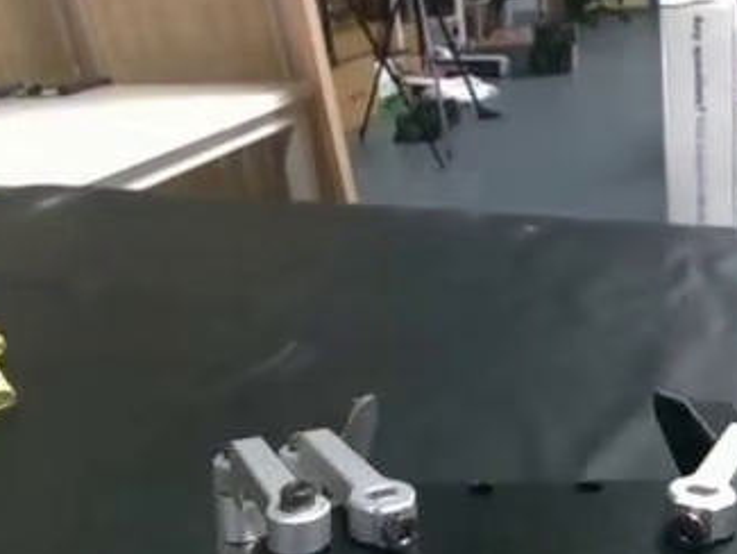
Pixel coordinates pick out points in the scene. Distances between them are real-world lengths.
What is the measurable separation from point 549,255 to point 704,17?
0.739 meters

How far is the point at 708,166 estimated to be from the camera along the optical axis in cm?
112.8

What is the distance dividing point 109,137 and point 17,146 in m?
0.140

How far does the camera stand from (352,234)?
0.624 metres

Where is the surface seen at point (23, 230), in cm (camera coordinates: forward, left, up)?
(77.6, 32.8, 4.7)

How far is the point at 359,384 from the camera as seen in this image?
16.52 inches

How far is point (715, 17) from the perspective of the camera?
3.390ft

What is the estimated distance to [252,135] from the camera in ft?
4.223

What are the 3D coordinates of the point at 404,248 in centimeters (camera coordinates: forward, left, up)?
(58.0, -3.0, 2.2)

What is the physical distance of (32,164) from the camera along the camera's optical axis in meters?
1.102

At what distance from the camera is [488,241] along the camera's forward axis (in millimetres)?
562

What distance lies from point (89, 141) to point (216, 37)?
58.1cm

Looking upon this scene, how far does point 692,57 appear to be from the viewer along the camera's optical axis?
1072 millimetres

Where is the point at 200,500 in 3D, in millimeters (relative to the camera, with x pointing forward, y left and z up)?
(357, 73, -100)

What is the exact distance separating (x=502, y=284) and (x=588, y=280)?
0.189ft

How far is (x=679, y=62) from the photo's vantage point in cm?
108.5
